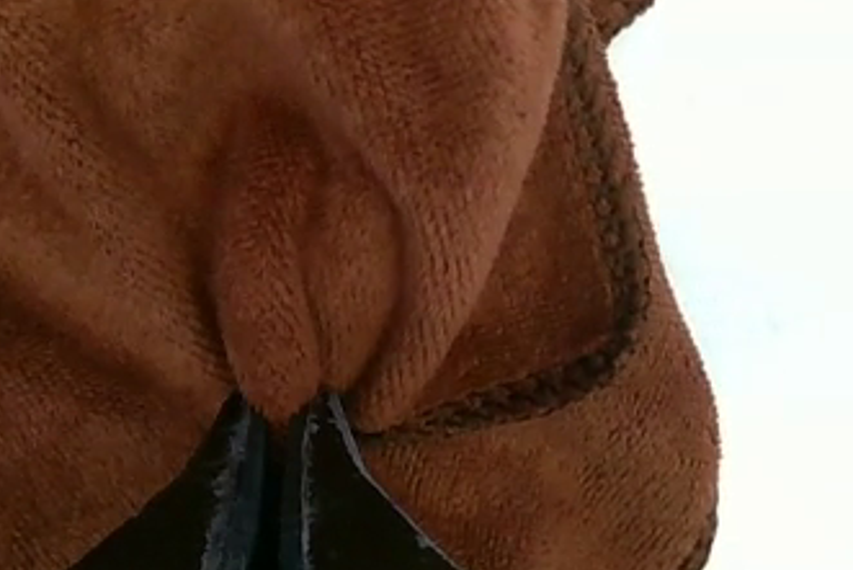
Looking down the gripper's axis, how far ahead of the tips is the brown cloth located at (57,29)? Around 2 cm.
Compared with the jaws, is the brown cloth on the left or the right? Left.
